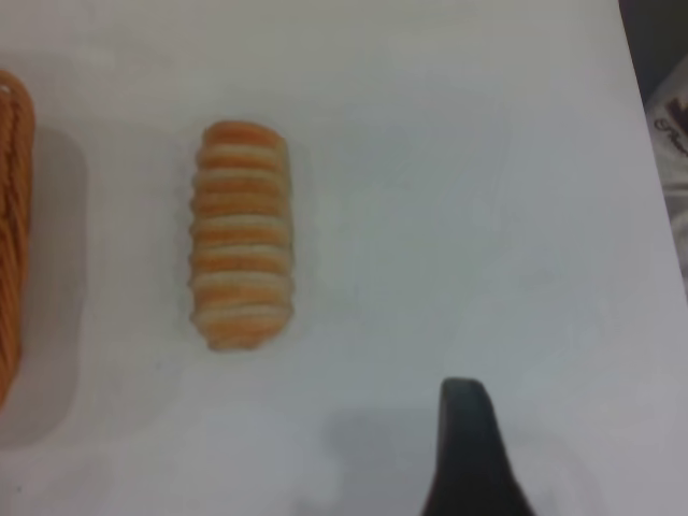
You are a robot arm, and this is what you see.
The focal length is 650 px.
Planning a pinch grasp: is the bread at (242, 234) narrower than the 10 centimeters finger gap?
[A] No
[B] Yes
B
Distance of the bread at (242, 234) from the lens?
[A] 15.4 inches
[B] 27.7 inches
A
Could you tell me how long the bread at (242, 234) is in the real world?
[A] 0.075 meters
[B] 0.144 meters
B
